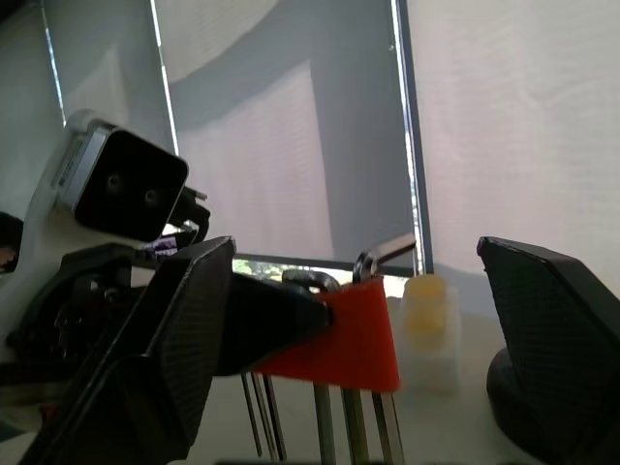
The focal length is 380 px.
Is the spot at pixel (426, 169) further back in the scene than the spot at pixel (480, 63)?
Yes
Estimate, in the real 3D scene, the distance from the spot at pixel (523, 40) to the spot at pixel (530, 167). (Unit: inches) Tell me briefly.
8.4 inches or so.
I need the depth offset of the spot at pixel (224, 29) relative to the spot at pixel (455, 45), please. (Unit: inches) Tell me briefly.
by 15.2 inches
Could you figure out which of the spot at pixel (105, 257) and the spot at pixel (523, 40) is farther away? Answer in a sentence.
The more distant is the spot at pixel (523, 40).
